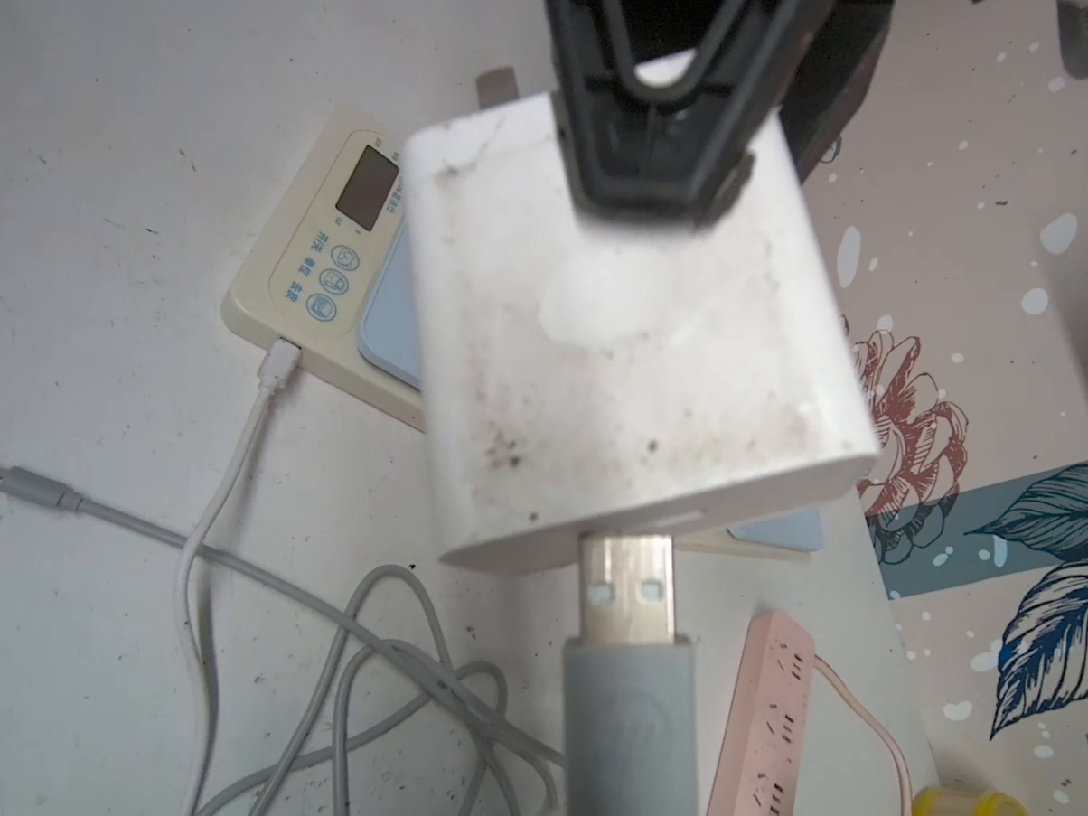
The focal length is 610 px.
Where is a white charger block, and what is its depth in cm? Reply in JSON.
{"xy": [642, 396], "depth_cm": 7.2}
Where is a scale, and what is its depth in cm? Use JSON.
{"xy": [323, 290], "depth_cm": 27.4}
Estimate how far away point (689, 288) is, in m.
0.074
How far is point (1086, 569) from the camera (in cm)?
56.9
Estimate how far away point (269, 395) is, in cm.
24.9
